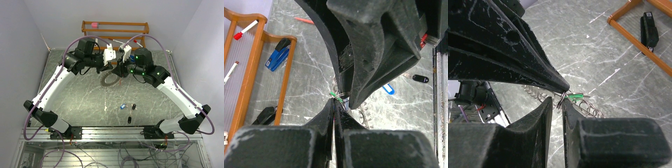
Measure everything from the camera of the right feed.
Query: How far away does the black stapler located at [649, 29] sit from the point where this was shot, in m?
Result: About 0.444 meters from the camera.
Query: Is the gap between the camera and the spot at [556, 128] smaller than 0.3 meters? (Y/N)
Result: N
